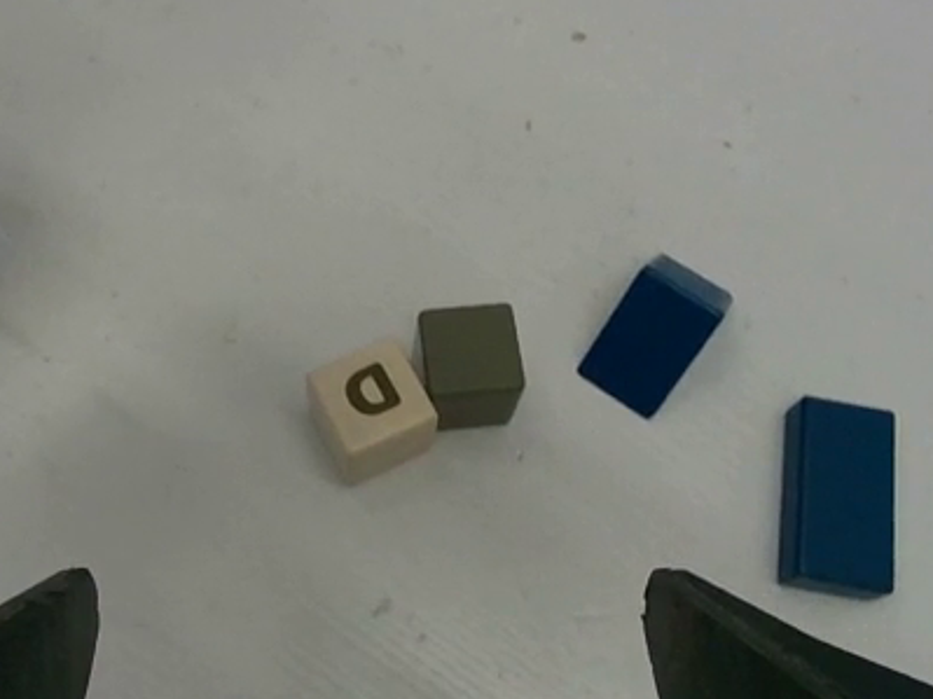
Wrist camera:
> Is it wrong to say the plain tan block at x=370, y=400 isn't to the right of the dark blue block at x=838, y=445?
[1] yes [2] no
2
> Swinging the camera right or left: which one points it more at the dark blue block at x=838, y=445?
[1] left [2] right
2
